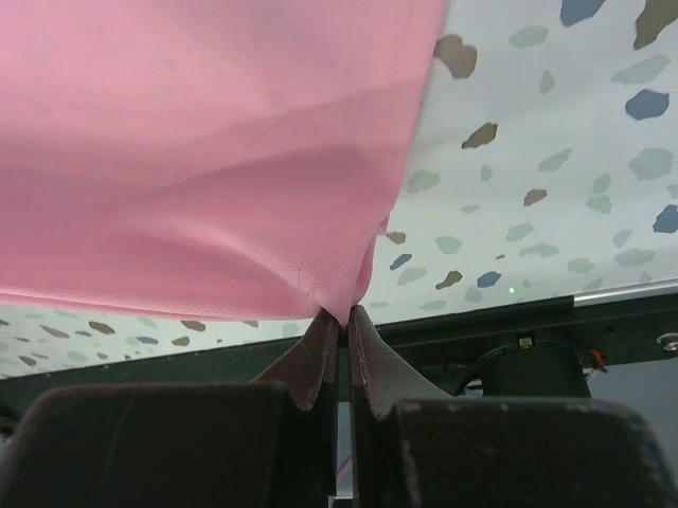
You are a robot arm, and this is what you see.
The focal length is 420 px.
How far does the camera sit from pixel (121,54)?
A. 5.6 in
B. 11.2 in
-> A. 5.6 in
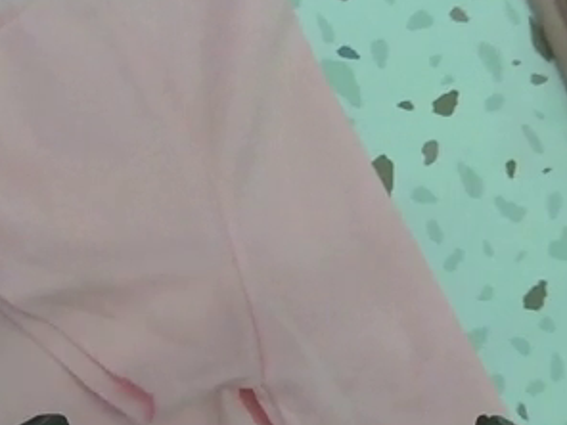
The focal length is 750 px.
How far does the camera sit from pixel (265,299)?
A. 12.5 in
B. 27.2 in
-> A. 12.5 in
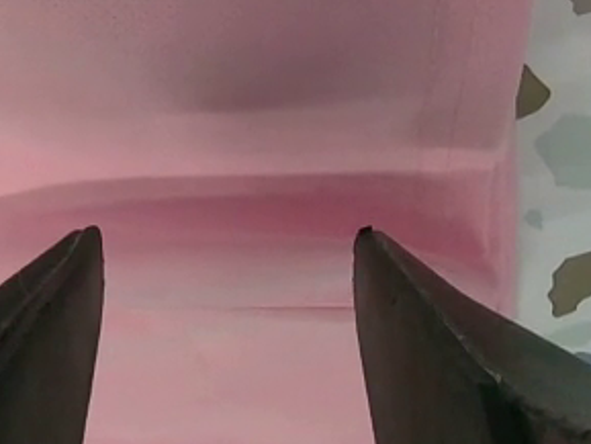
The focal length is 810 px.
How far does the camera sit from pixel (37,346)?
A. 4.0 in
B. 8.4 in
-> A. 4.0 in
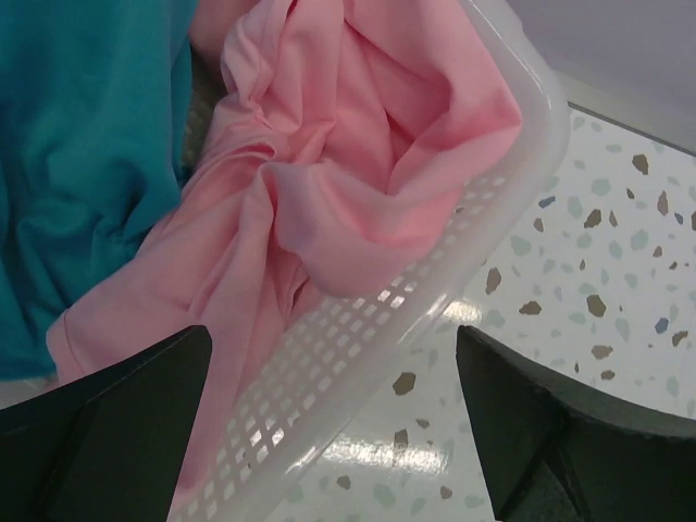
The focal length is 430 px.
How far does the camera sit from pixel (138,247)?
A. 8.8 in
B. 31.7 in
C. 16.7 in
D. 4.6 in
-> A. 8.8 in
